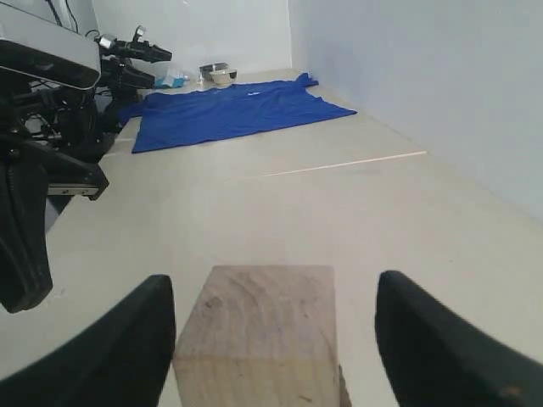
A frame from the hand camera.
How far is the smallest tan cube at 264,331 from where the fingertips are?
Approximately 1.7 cm.
